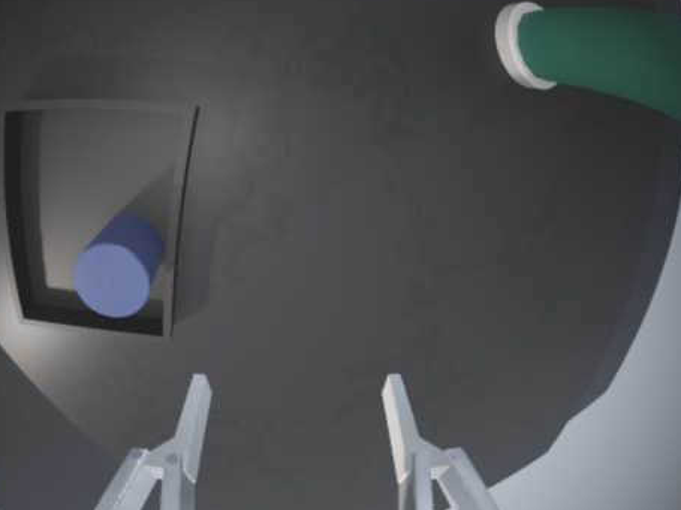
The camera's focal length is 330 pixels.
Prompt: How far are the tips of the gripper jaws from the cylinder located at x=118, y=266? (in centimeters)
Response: About 13.6 cm

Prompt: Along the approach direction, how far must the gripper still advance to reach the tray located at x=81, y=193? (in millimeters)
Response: About 128 mm

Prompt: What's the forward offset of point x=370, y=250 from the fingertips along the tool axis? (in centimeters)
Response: About 16.6 cm

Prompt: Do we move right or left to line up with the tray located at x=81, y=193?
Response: Left

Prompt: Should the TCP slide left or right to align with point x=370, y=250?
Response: Right

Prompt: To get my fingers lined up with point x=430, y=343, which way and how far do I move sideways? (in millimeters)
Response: Right by 164 mm

